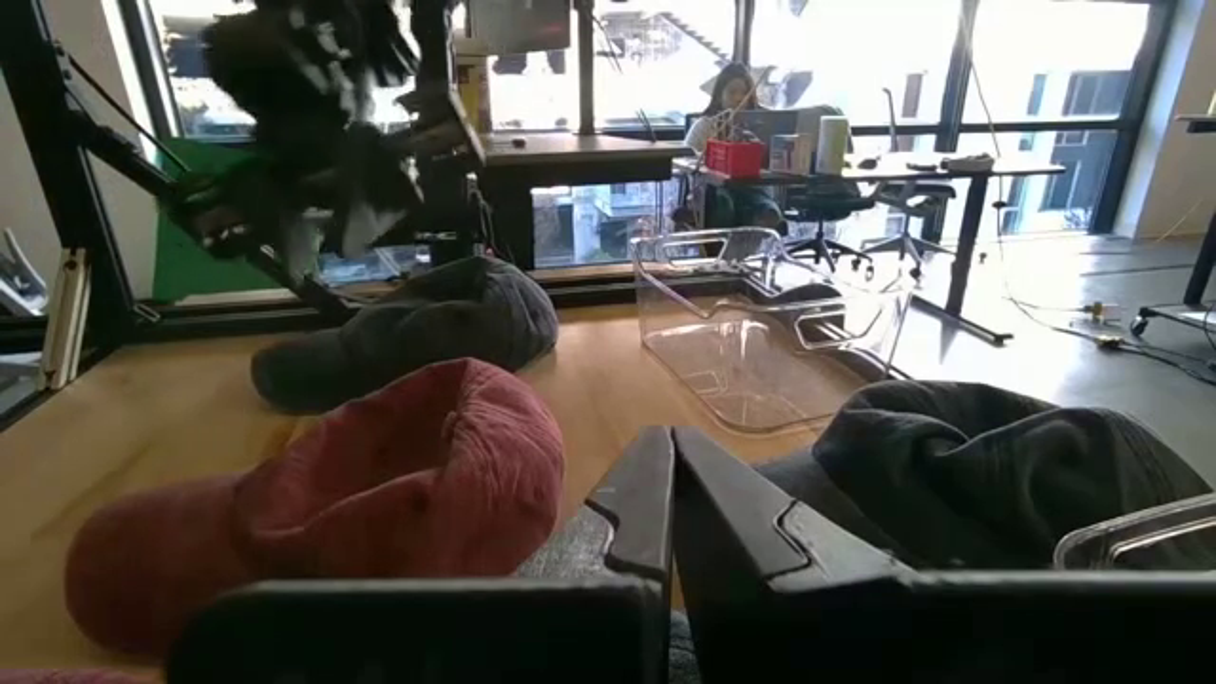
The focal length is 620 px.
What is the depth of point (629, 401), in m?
0.525
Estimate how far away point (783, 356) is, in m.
0.604
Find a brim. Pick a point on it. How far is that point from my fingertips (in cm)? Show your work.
Where the fingertips would meet: pixel (677, 450), depth ≈ 10.9 cm
Brim: pixel (124, 608), depth ≈ 26.4 cm
Forward = object depth − fingertip depth = 26.4 − 10.9 = 15.5 cm
Right of the fingertips ≈ -22.4 cm
Down from the fingertips ≈ 9.6 cm
Distance = √(forward² + right² + down²) = √(15.5² + (-22.4)² + 9.6²) = 28.9 cm
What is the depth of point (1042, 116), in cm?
407.1
